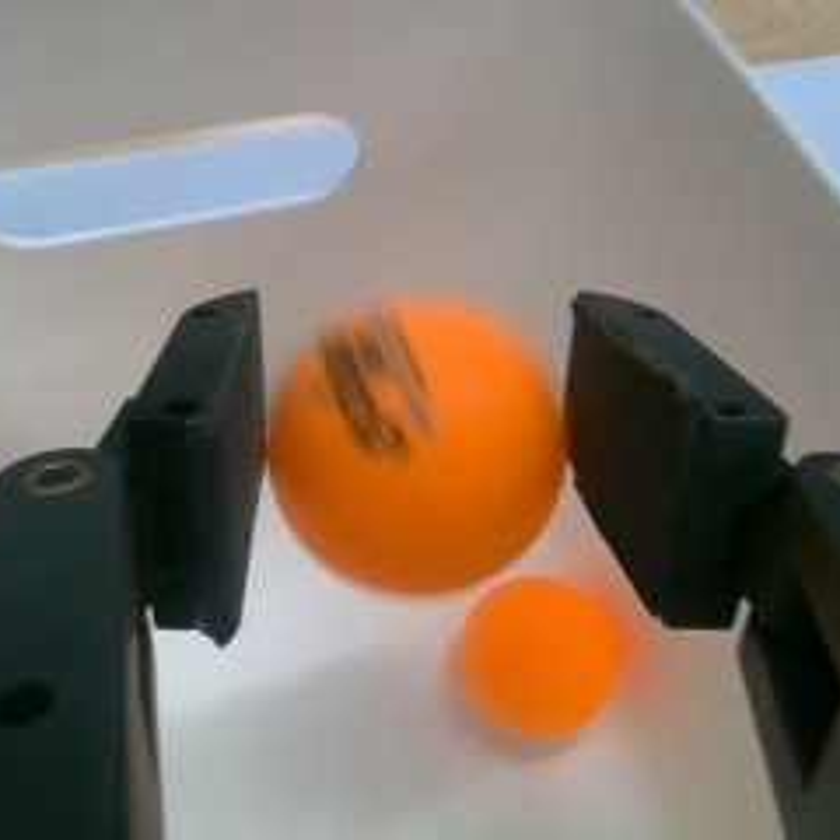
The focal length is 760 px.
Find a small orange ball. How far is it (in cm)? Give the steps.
Location: (540, 652)
Endpoints: (507, 729), (573, 581)
Size in pixels = √((573 - 507)² + (729 - 581)²) = 162 px
Actual size ≈ 4.1 cm
Distance = focal length × actual size / size in pixels = 760 × 4.1 / 162 = 19.2 cm
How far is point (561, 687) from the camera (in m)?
0.191
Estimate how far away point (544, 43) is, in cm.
14.5
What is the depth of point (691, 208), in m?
0.140
